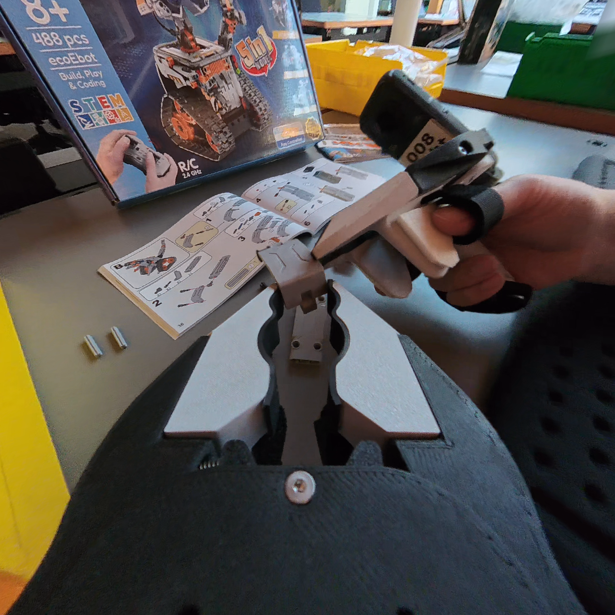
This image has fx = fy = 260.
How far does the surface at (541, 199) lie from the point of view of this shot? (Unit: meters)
Maybe 0.15 m.

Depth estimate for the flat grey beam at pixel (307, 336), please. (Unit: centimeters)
Maybe 20 cm.

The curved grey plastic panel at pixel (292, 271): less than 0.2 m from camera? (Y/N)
Y.

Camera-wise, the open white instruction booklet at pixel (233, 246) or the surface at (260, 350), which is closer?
Pretty sure it's the surface at (260, 350).

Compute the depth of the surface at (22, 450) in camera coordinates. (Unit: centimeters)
Its depth is about 12 cm.

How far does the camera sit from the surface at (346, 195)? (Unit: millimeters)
350 mm.

